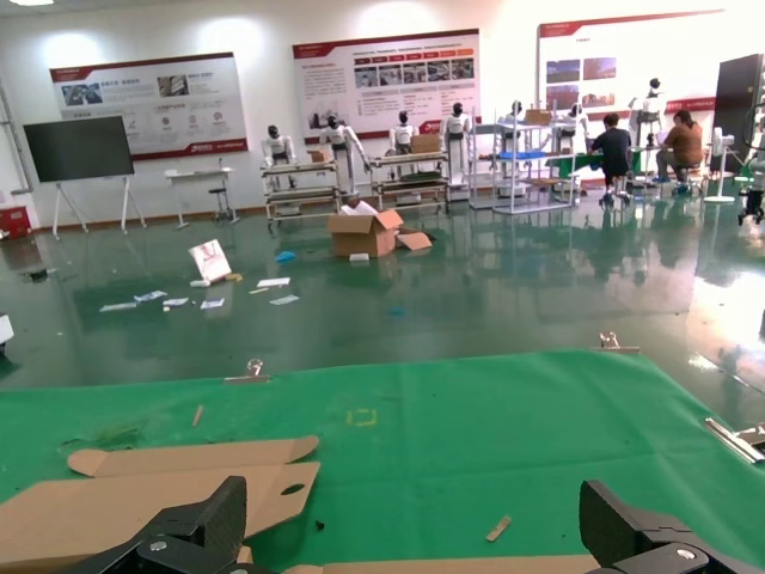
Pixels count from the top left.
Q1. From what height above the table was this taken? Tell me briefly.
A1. It's 34.3 centimeters up.

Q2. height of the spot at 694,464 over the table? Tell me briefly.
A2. It's 0.0 centimeters up.

